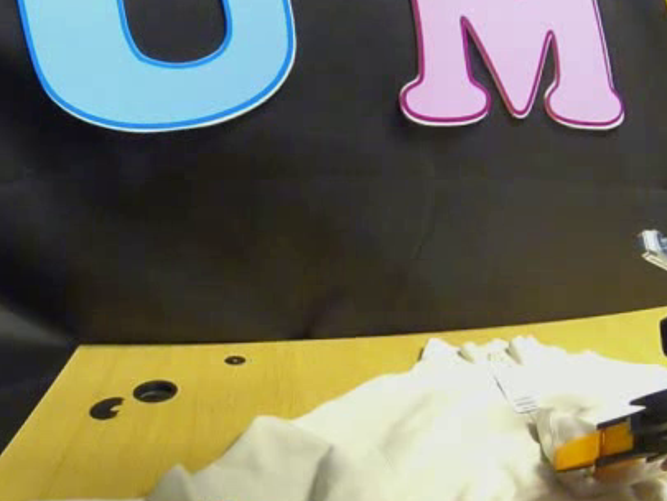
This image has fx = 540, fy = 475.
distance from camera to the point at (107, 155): 55.5 cm
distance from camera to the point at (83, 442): 48.6 cm
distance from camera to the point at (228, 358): 70.9 cm
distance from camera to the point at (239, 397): 61.0 cm
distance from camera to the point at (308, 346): 75.6 cm
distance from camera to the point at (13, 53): 46.2 cm
